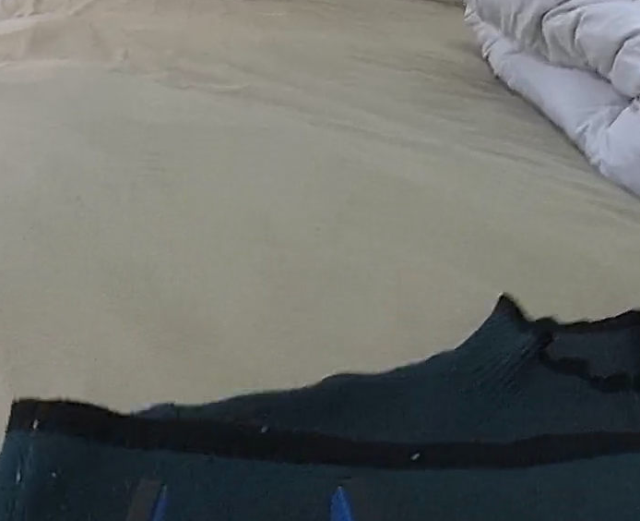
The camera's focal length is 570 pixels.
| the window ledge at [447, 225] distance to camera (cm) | Not in this picture |
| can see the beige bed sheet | 1 |
